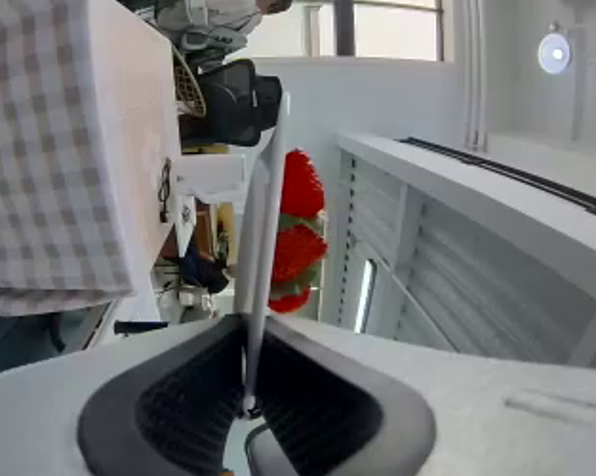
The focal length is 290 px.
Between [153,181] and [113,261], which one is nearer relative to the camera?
[113,261]

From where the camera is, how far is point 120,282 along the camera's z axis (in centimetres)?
53.7

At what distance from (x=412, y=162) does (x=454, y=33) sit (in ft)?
11.690

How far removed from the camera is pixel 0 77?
30.0 centimetres

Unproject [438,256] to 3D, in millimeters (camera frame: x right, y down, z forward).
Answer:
(1376, 207, 2793)

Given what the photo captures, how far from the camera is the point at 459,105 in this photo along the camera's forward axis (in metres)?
4.567

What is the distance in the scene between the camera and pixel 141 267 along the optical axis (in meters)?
0.596

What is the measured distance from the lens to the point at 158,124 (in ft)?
2.426

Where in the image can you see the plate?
(258, 250)

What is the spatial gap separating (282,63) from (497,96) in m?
3.684

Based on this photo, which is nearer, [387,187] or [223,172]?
[223,172]

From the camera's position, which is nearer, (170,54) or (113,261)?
(113,261)

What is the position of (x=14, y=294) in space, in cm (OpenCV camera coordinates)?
(-66.6, 17.5, 50.5)

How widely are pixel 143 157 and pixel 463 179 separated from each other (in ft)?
6.896

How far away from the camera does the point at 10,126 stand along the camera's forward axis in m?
0.348

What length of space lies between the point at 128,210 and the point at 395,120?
15.618 ft

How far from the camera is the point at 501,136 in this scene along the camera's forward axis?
13.620 feet

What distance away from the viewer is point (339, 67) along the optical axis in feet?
12.772
